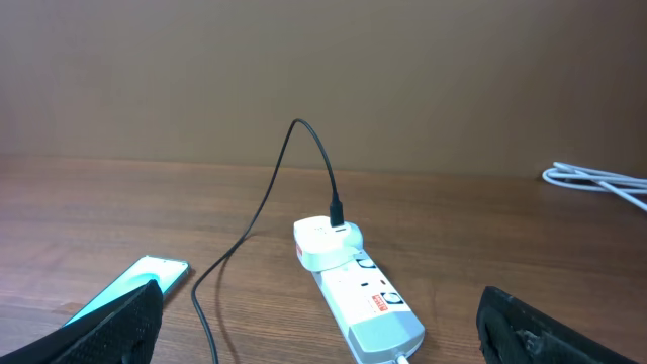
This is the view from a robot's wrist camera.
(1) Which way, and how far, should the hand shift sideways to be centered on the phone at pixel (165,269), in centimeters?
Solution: 17.8cm to the left.
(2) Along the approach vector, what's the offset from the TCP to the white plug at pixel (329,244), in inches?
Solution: ~8.2in.
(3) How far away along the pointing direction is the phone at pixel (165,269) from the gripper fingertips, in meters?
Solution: ~0.224m.
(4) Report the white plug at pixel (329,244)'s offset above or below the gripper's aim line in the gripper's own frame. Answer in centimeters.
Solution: 12.7cm down.
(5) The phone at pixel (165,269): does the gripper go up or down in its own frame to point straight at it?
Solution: Down.
